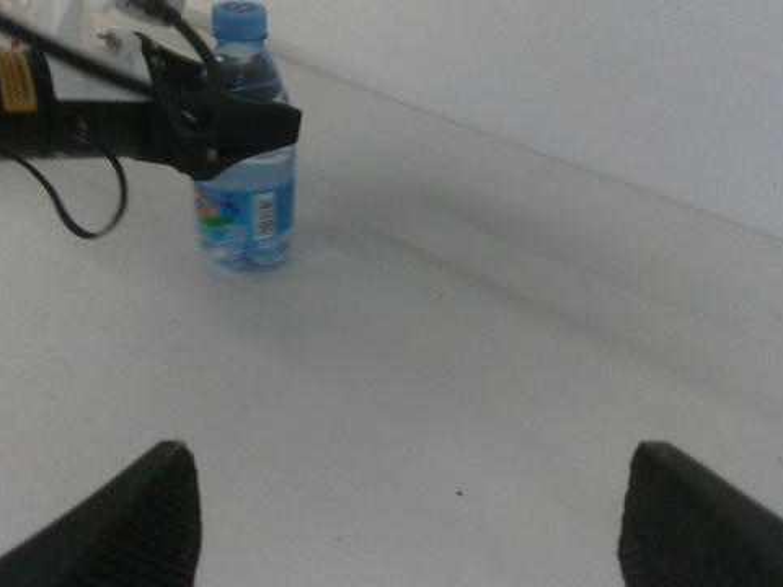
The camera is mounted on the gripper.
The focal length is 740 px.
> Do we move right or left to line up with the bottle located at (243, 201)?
Left
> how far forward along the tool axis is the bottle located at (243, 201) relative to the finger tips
14.3 in
